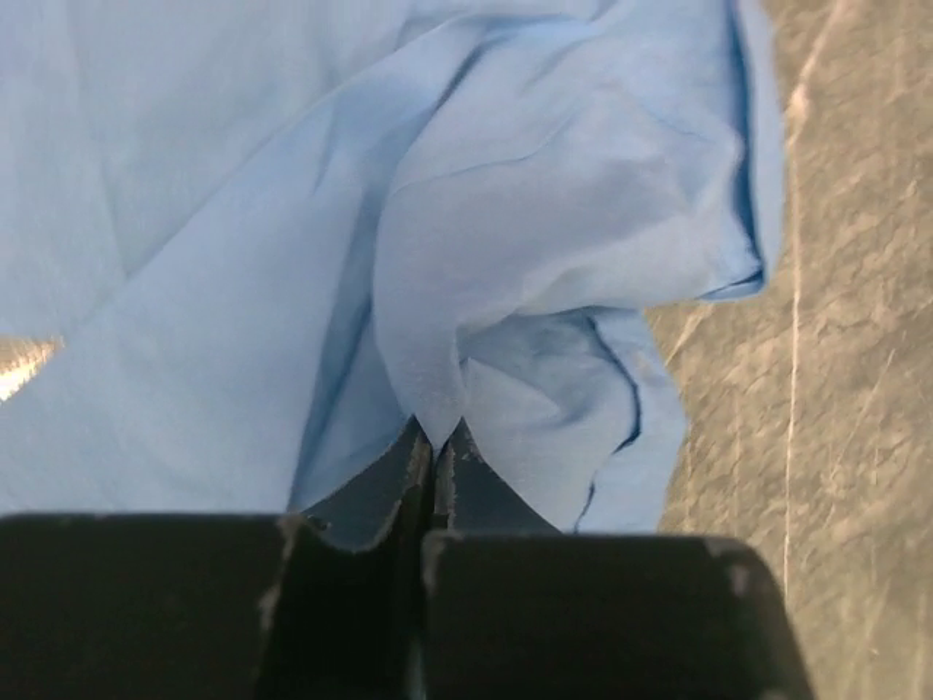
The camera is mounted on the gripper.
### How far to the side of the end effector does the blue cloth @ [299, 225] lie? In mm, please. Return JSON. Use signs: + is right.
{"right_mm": -61}

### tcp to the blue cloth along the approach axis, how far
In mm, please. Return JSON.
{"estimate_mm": 102}

